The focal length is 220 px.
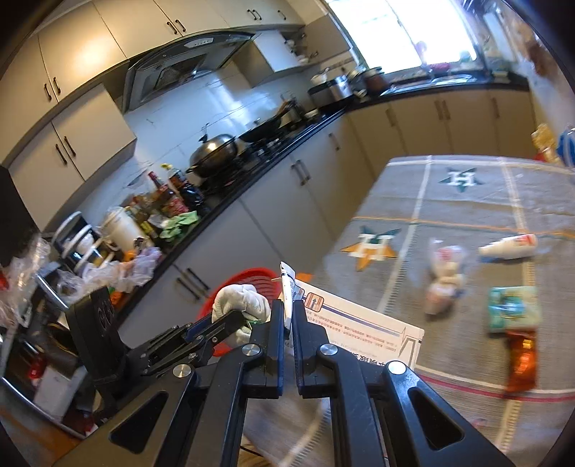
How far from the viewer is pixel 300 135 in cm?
115.4

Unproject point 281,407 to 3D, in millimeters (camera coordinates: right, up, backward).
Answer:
(-3, -197, -221)

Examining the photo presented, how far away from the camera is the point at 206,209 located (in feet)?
2.896

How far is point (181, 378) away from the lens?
0.194 feet

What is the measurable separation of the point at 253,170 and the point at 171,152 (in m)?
0.621

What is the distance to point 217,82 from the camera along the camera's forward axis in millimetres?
1260

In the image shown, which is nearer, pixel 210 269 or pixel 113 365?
pixel 113 365

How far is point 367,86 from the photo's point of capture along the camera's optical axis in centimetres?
138.8

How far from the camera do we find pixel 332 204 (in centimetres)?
136.6

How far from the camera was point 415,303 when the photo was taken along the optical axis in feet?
0.781

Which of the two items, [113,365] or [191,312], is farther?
[191,312]

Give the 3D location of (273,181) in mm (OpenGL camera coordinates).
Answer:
(-48, 323, -1040)

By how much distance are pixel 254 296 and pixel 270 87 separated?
2002 millimetres

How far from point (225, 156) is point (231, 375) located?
3.846 ft

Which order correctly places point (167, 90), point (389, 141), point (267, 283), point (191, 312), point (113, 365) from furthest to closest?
1. point (389, 141)
2. point (167, 90)
3. point (191, 312)
4. point (267, 283)
5. point (113, 365)

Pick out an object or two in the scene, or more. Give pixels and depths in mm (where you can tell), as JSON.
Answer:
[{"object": "white bottle", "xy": [510, 246]}, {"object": "orange-red wrapper", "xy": [523, 363]}, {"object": "green packet", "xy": [512, 309]}, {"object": "knotted plastic bag", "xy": [444, 277], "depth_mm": 213}, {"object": "open white cardboard box", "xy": [363, 332], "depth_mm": 134}, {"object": "grey patterned tablecloth", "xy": [449, 201], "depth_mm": 321}]

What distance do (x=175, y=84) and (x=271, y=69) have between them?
2.260ft

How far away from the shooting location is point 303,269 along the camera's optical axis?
1238mm
